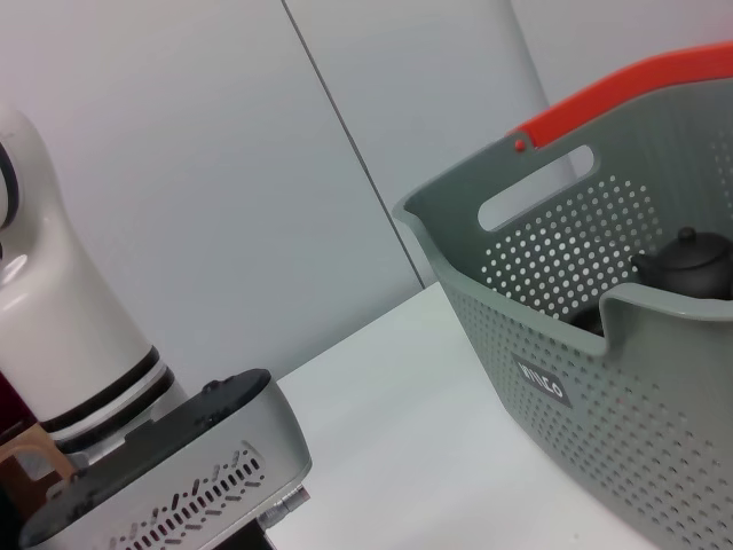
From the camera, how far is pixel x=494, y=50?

81.4 centimetres

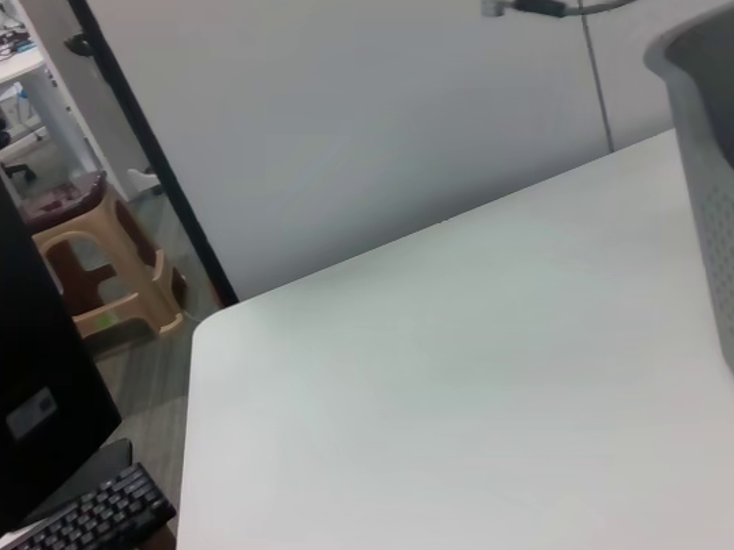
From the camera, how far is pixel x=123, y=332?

235.8 centimetres

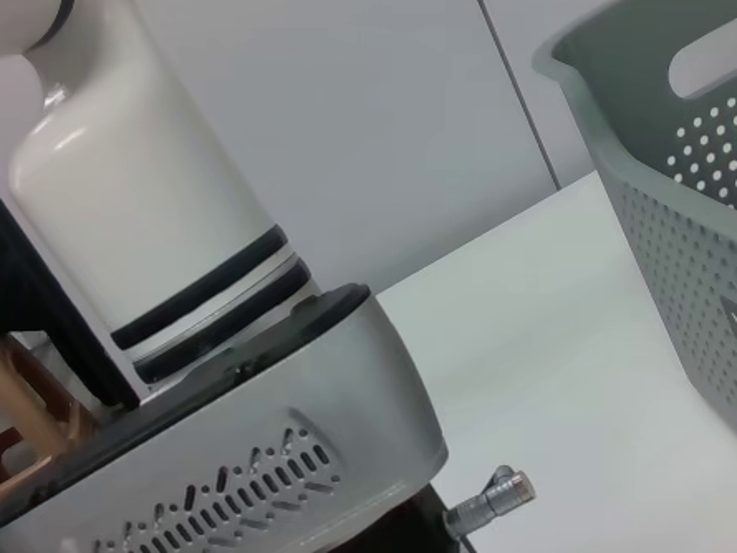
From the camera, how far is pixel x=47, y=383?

243.2 centimetres

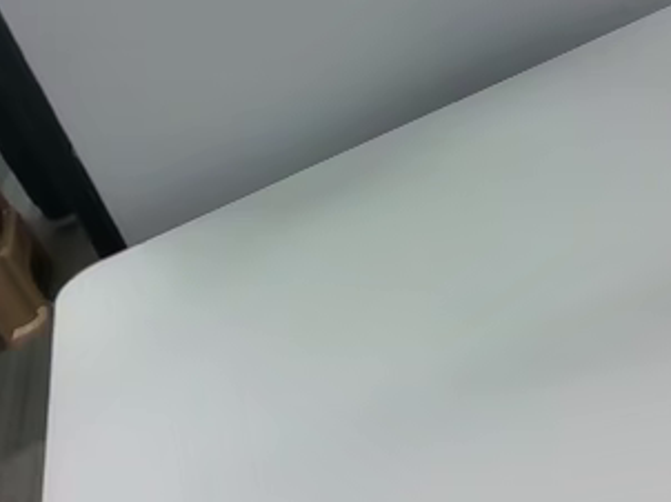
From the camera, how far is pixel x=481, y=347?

56.0 centimetres

